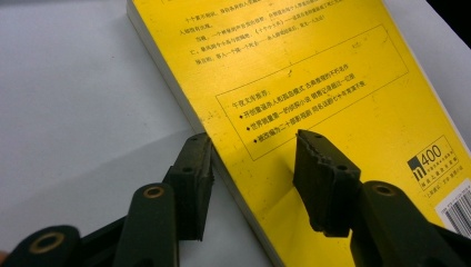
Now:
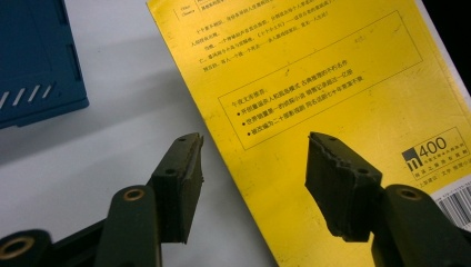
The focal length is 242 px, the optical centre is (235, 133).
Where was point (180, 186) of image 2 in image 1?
on the gripper
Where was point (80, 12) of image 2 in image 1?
out of view
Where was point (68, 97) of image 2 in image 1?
out of view
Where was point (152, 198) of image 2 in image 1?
on the gripper
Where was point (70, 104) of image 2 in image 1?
out of view
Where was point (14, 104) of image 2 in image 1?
out of view
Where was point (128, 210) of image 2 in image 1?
on the gripper
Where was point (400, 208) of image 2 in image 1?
on the gripper
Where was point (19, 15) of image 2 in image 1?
out of view
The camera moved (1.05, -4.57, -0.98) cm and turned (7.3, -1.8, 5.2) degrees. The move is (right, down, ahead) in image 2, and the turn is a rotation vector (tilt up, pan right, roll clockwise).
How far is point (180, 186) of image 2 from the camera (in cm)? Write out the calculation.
Match in image 1: it moves with the camera, so can't triangulate
Depth: about 6.9 cm
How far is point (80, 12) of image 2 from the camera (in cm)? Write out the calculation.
Match in image 1: out of view, so can't triangulate
Depth: about 20.1 cm
